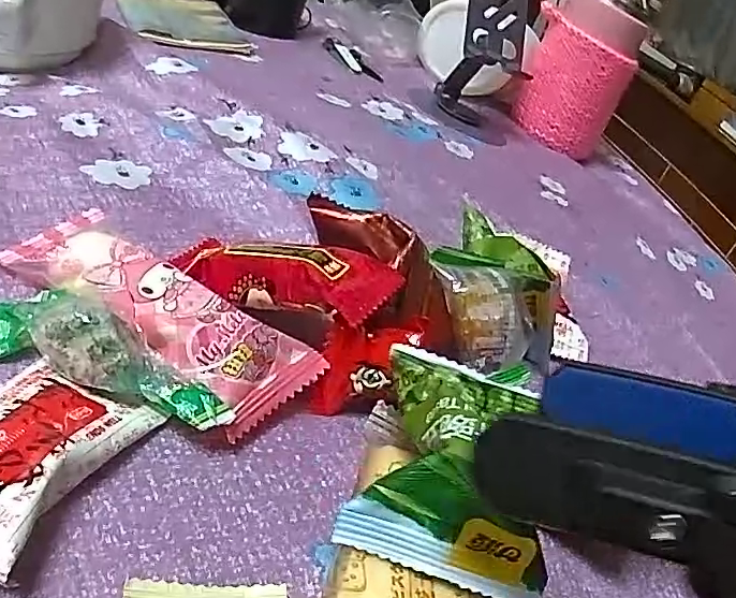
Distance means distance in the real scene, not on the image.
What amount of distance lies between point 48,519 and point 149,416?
0.122 ft

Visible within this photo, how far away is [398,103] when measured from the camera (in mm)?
458

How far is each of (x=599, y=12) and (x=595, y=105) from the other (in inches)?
3.18

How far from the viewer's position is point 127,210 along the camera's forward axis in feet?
0.738

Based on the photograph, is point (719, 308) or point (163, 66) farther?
point (719, 308)

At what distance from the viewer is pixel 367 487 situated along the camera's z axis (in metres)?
0.150

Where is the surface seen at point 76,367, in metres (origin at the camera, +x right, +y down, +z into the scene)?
(-0.070, 0.015, 0.148)

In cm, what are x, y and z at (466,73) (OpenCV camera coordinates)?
(8.3, -18.0, 49.7)

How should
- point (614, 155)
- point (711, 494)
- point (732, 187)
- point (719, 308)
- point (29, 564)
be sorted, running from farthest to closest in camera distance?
1. point (732, 187)
2. point (614, 155)
3. point (719, 308)
4. point (29, 564)
5. point (711, 494)

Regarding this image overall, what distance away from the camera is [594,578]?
0.186m

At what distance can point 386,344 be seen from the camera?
19.2cm

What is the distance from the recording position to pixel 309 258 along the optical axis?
194mm

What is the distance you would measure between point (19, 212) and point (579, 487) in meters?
0.193

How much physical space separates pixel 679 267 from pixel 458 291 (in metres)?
0.322

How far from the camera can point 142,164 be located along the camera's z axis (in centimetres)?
25.3

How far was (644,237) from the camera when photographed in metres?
0.472

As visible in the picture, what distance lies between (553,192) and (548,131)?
4.29 inches

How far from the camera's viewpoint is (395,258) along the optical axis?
21.3 centimetres

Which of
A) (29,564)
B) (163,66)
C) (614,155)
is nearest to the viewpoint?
(29,564)

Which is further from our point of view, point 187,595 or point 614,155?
point 614,155

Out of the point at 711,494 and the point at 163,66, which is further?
the point at 163,66

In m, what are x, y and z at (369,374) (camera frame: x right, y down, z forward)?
(0.000, 0.021, 0.189)

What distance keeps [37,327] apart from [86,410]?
1.00 inches
